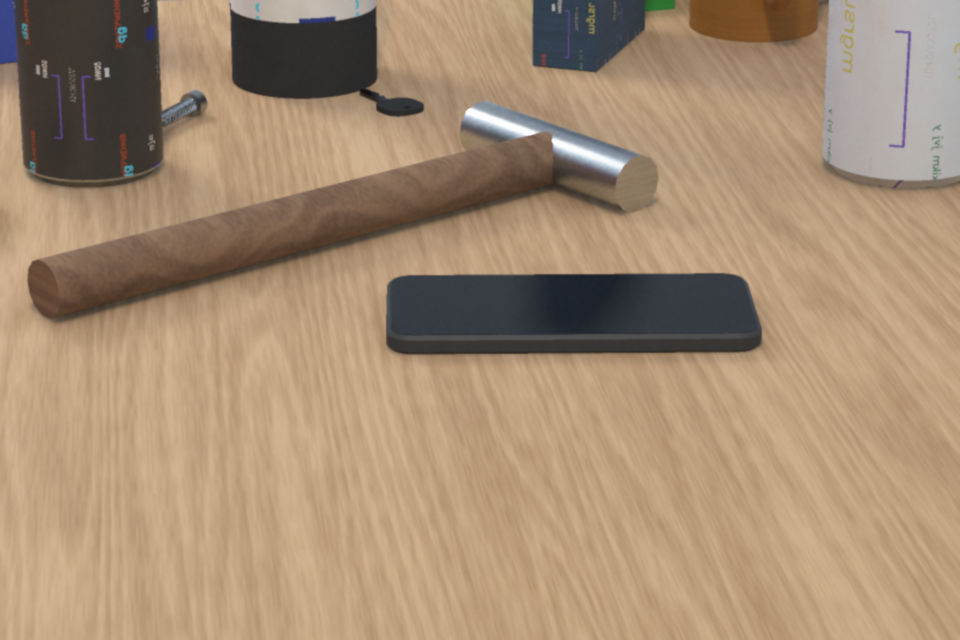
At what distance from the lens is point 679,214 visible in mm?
1303

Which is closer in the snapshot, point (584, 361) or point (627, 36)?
point (584, 361)

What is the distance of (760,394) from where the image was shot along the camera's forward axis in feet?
3.624

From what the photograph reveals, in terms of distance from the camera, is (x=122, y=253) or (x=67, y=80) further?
(x=67, y=80)

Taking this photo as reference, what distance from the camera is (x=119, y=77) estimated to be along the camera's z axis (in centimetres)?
131.9

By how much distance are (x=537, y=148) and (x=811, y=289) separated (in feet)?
0.557

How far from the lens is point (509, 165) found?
1308mm

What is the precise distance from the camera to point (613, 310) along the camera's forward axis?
116.6 cm

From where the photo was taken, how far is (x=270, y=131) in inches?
55.87

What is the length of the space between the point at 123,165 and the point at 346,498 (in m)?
0.366

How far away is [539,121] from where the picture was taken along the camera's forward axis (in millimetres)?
1346

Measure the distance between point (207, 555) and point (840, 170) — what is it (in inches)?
18.97

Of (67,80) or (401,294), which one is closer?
(401,294)

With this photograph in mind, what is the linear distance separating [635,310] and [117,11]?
0.989ft

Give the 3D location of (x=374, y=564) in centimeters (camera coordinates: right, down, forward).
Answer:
(-3.5, 8.2, 96.5)

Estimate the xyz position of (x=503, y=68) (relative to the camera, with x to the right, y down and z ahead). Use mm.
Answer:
(12, -133, 1524)

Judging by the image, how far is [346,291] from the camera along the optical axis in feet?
3.967
